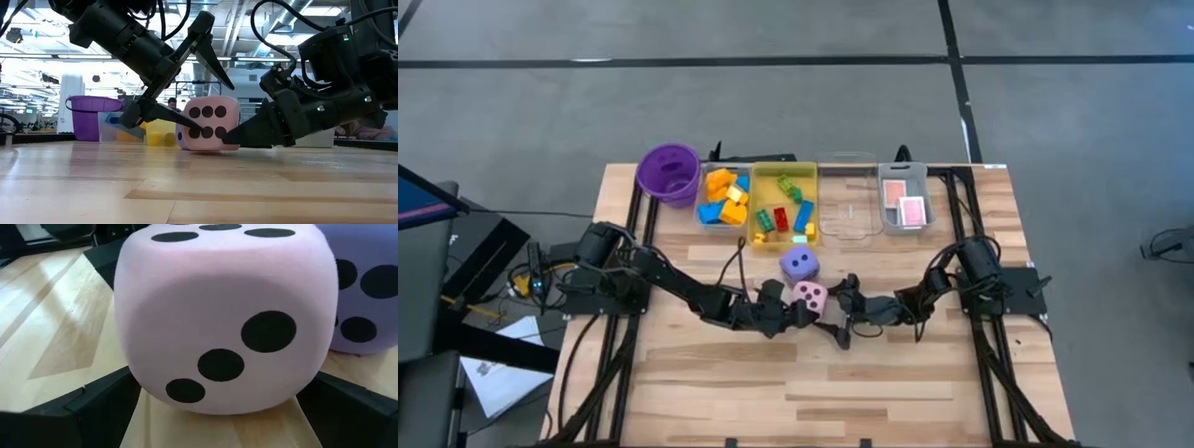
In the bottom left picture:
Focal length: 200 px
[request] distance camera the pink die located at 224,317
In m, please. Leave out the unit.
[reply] 0.061
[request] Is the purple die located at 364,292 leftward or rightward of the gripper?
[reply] right
